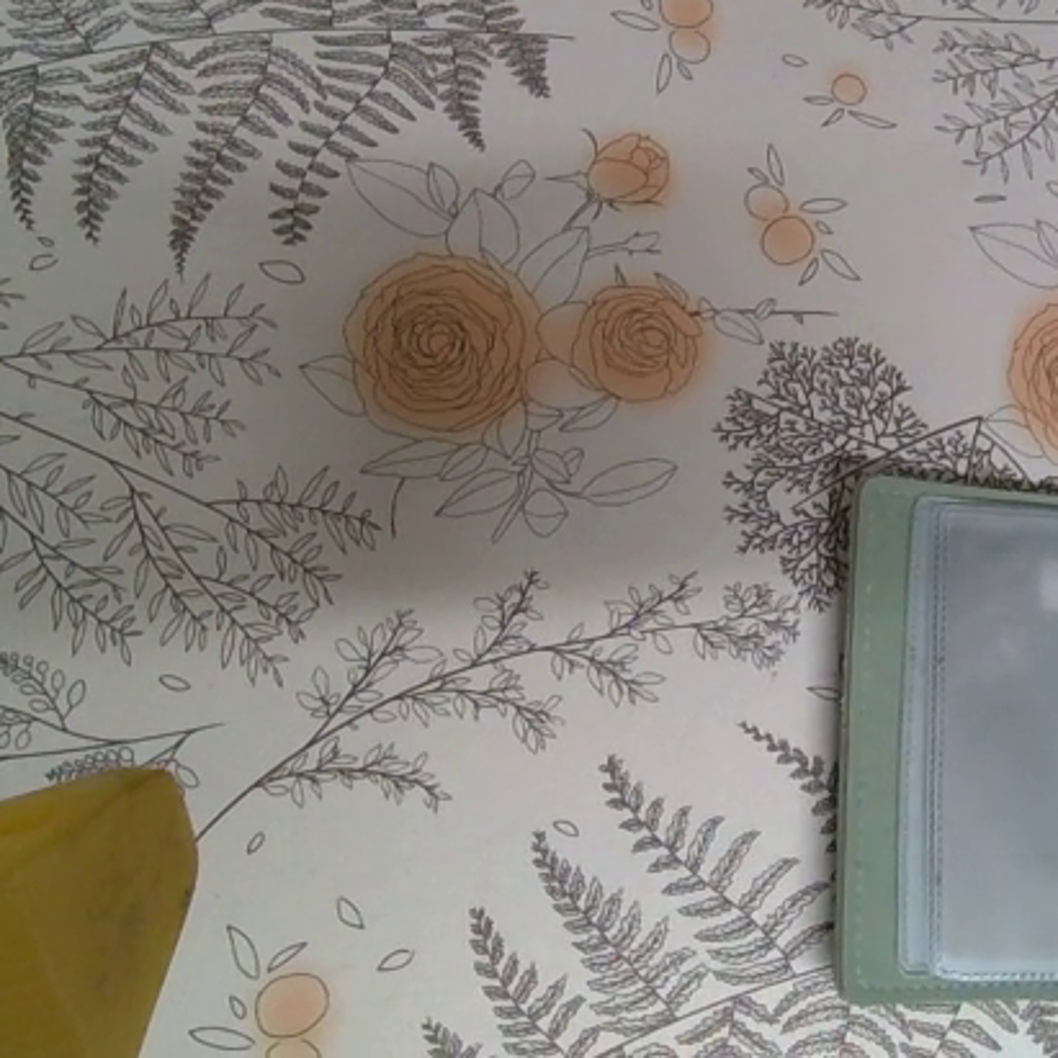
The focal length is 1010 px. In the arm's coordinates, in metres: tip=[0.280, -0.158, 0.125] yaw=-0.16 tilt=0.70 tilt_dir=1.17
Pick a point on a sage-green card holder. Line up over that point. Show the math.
Sage-green card holder: pixel (1056, 652)
Spot straight below the gripper: (576, 735)
Offset right in the picture ~ 0.101 m
Offset up in the picture ~ 0.014 m
Picture right, in the arm's axes = (cos(yaw), sin(yaw)) = (cos(-0.16), sin(-0.16)) = (0.987, -0.159)
Picture up, in the arm's axes = (-sin(yaw), cos(yaw)) = (0.159, 0.987)
Move = offset right * picture right + offset up * picture up = 0.101 * (0.987, -0.159) + 0.014 * (0.159, 0.987) = (0.102, -0.002) m
New position = tip + move = (0.280, -0.158) + (0.102, -0.002) = (0.382, -0.160) m
Distance to move = sqrt(0.102**2 + (-0.002)**2) = 0.102 m
Lined up already (within 0.02 m)? 0.102 >= 0.02, so no
